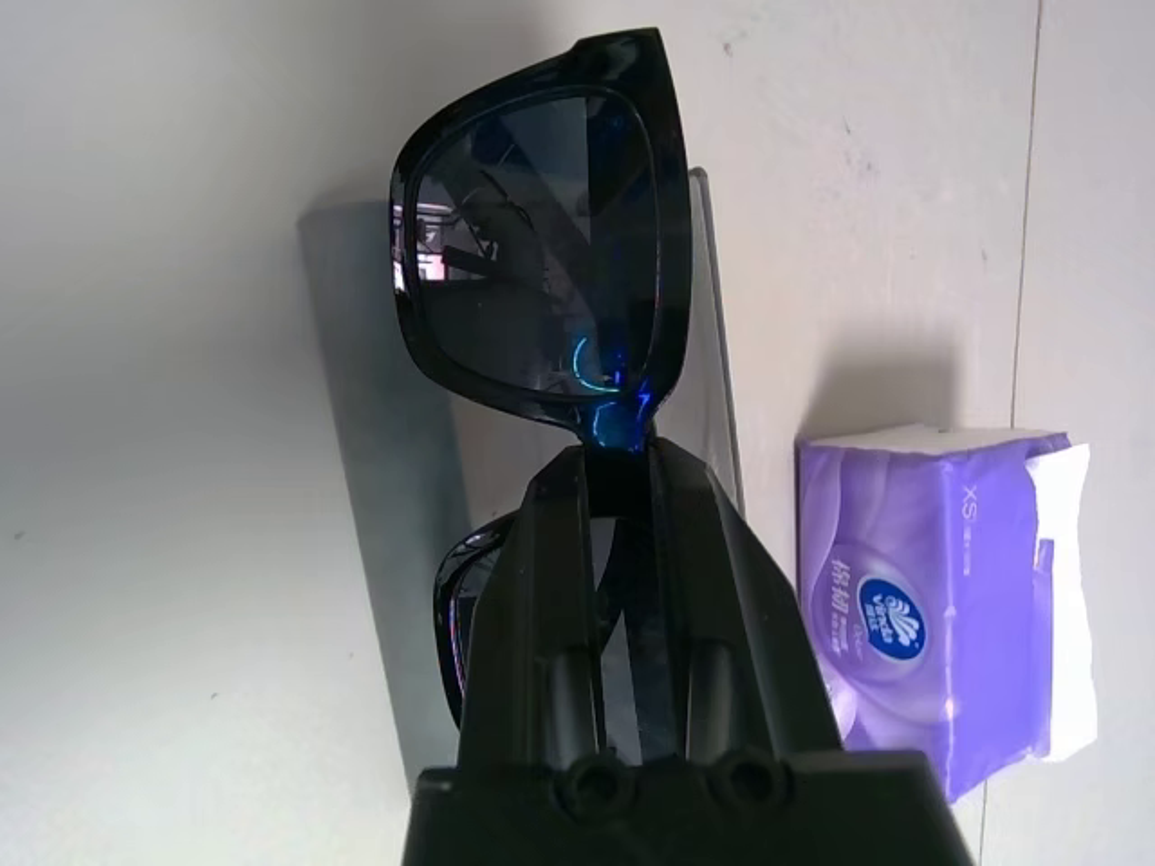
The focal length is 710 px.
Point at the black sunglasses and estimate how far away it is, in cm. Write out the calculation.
Pixel: (540, 251)
Endpoints: (532, 67), (549, 422)
Size in pixels = √((549 − 532)² + (422 − 67)²) = 355 px
Real size ≈ 6.2 cm
Depth = focal length × real size / size in pixels = 710 × 6.2 / 355 = 12.4 cm
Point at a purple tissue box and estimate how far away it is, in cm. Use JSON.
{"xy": [939, 607], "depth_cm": 22.3}
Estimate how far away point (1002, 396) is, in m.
0.360
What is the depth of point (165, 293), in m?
0.155
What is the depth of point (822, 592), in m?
0.260
